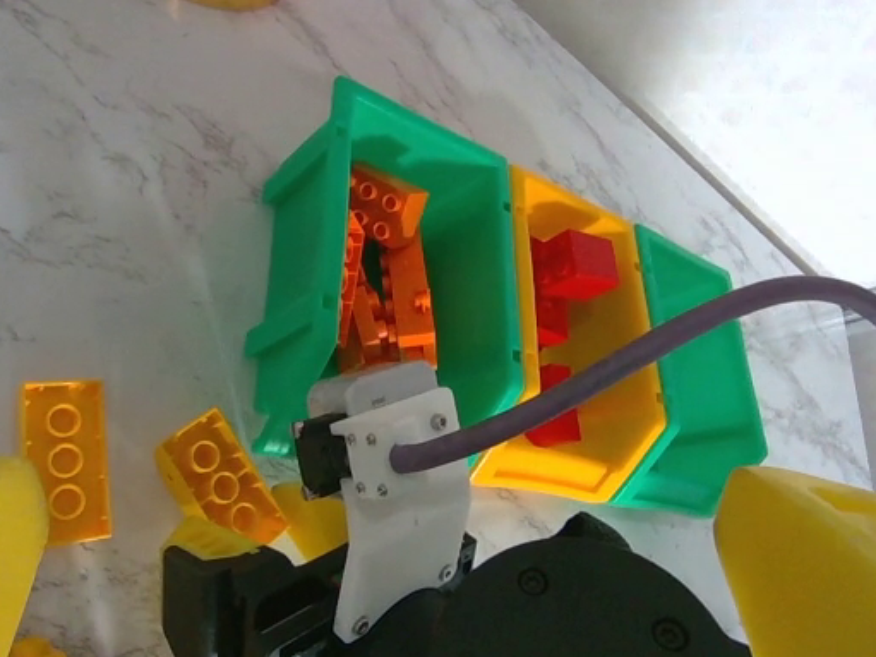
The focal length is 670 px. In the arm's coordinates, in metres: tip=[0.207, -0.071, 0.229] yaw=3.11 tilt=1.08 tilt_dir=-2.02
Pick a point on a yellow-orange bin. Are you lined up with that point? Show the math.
Yellow-orange bin: at (592, 462)
Where the gripper would land, going straight down: (29, 536)
Offset right in the picture ≈ 0.292 m
Offset up in the picture ≈ 0.053 m
Picture right, in the arm's axes = (cos(yaw), sin(yaw)) = (cos(3.11), sin(3.11)) = (-1.000, 0.032)
Picture up, in the arm's axes = (-sin(yaw), cos(yaw)) = (-0.032, -1.000)
Move = offset right * picture right + offset up * picture up = 0.292 * (-1.000, 0.032) + 0.053 * (-0.032, -1.000) = (-0.294, -0.044) m
Goal = tip + move = (0.207, -0.071) + (-0.294, -0.044) = (-0.087, -0.115) m
Distance to move = sqrt((-0.294)^2 + (-0.044)^2) = 0.297 m
Lined up (within 0.02 m)? 0.297 >= 0.02, so no
